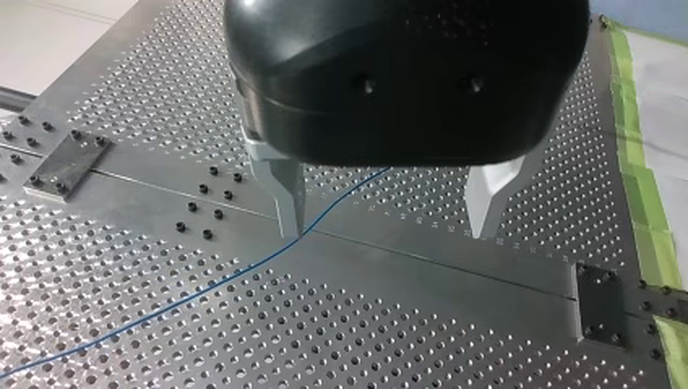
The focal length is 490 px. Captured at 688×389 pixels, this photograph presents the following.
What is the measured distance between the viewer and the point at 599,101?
2.676 feet

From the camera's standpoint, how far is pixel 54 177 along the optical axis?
1.813 feet

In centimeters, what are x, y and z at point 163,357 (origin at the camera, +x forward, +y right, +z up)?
(44.8, -16.9, -13.4)

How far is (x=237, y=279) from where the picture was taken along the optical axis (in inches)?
20.09

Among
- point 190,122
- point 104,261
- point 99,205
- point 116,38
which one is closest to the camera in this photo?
point 104,261

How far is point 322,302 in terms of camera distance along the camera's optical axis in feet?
1.668

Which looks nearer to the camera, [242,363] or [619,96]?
[242,363]

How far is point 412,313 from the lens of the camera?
515 mm

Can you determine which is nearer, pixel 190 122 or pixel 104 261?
pixel 104 261

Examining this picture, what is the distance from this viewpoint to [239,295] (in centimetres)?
49.9

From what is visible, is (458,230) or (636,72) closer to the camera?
(458,230)

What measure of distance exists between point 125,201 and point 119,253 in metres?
0.070

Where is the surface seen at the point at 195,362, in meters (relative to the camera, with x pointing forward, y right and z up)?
(0.454, -0.142, -0.140)

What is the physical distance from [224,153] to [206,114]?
0.252 ft

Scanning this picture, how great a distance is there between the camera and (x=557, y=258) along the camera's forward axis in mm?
590

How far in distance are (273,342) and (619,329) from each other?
36.9 cm

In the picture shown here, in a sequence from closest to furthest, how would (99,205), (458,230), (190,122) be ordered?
1. (99,205)
2. (458,230)
3. (190,122)

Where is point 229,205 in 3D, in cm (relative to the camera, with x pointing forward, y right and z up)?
(56.9, -13.9, 0.6)

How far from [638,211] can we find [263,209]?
49.4 centimetres

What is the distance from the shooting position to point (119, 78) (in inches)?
26.78

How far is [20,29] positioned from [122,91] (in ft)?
4.988

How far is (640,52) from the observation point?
944 mm

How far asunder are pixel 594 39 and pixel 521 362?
0.721 metres
